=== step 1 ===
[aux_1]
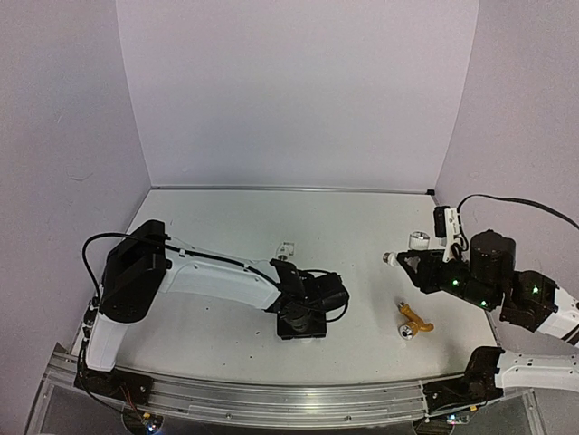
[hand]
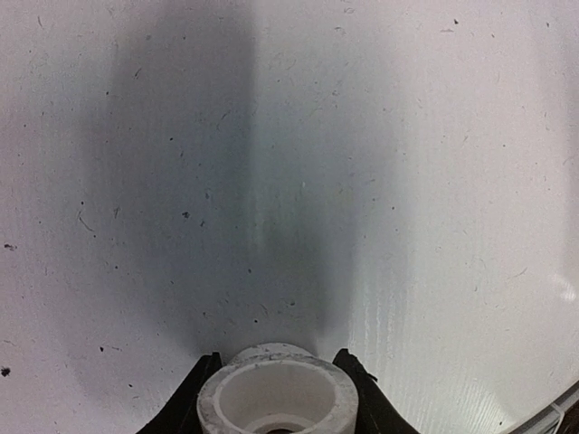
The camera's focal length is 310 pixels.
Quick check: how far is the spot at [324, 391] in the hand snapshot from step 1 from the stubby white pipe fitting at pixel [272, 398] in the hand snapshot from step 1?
Estimated: 14 millimeters.
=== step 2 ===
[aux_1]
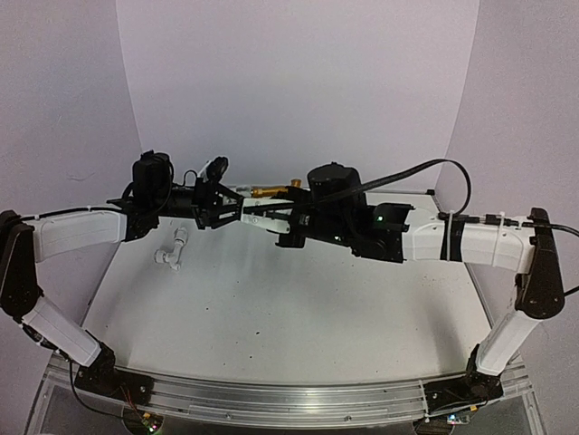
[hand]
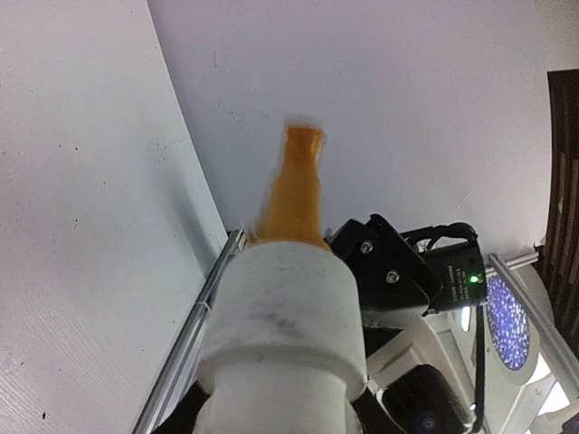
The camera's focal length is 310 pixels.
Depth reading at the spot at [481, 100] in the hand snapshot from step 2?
618 millimeters.
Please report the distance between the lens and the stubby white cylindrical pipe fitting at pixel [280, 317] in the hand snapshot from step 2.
Maybe 81 millimeters.
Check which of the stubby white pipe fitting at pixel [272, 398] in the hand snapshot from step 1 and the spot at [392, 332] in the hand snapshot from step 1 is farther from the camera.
The spot at [392, 332] in the hand snapshot from step 1, by depth.
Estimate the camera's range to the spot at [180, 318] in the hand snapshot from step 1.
Around 94 millimeters.
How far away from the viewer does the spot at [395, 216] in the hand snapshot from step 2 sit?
Its depth is about 770 millimeters.
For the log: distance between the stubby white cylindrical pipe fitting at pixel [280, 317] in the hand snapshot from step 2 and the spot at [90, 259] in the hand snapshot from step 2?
About 361 millimeters, straight-line.
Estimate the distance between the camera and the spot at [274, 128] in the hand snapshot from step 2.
Estimated at 717 millimeters.
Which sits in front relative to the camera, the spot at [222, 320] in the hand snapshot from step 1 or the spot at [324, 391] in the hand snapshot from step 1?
The spot at [324, 391] in the hand snapshot from step 1 is closer to the camera.
